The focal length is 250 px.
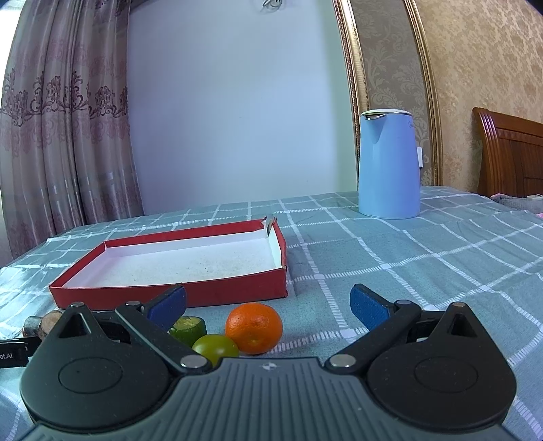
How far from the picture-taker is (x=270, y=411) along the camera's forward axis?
4.1 cm

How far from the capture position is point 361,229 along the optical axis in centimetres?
44.4

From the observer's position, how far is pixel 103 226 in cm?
68.5

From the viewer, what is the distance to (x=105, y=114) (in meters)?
1.086

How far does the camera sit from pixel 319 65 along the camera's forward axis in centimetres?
101.0

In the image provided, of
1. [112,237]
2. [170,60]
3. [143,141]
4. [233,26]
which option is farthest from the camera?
[143,141]

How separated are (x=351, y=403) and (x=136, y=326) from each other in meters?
0.066

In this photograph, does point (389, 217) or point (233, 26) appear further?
point (233, 26)

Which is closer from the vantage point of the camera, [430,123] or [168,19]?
[430,123]

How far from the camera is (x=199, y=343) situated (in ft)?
0.534

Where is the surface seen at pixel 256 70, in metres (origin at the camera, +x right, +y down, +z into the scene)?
(-0.057, -0.768, 1.078)

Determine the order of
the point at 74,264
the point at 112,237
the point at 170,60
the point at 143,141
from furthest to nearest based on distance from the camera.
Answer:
the point at 143,141 → the point at 170,60 → the point at 112,237 → the point at 74,264

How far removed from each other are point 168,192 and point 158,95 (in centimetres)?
56.9

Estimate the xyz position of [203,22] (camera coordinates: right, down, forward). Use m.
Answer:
(-0.356, -1.124, 1.033)

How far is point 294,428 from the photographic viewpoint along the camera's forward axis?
1.44 inches

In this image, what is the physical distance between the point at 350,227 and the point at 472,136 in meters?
1.035

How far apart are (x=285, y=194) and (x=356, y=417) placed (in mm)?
1210

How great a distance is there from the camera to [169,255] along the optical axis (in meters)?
0.401

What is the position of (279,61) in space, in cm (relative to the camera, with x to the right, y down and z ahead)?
(5.7, -80.0, 104.6)

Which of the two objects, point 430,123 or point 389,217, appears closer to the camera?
point 389,217

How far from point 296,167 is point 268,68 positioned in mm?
519

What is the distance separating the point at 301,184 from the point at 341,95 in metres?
0.477

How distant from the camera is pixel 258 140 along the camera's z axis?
1.179 metres
